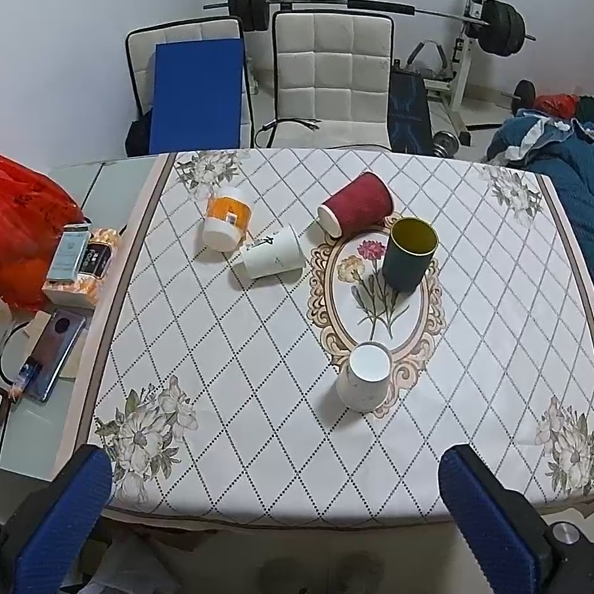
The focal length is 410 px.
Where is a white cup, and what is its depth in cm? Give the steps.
Location: (363, 382)
Opposite edges: (344, 365), (388, 387)
Span in the image = √((388 - 344)² + (387 - 365)²) = 49 px
Real span ≈ 5.9 cm
Distance = focal length · real span / span in the image = 410 · 5.9 / 49 = 49.4 cm
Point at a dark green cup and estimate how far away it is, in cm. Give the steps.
Location: (414, 240)
Opposite edges: (386, 249), (432, 261)
Span in the image = √((432 - 386)² + (261 - 249)²) = 48 px
Real span ≈ 6.5 cm
Distance = focal length · real span / span in the image = 410 · 6.5 / 48 = 55.5 cm
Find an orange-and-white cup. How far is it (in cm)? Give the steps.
Location: (228, 216)
Opposite edges: (206, 213), (247, 224)
Span in the image = √((247 - 206)² + (224 - 213)²) = 42 px
Real span ≈ 6.9 cm
Distance = focal length · real span / span in the image = 410 · 6.9 / 42 = 67.4 cm
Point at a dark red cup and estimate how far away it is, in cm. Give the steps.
Location: (363, 202)
Opposite edges: (341, 189), (368, 227)
Span in the image = √((368 - 341)² + (227 - 189)²) = 47 px
Real span ≈ 7.6 cm
Distance = focal length · real span / span in the image = 410 · 7.6 / 47 = 66.3 cm
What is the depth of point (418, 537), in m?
1.047
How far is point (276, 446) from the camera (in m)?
0.510
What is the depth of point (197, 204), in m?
0.722
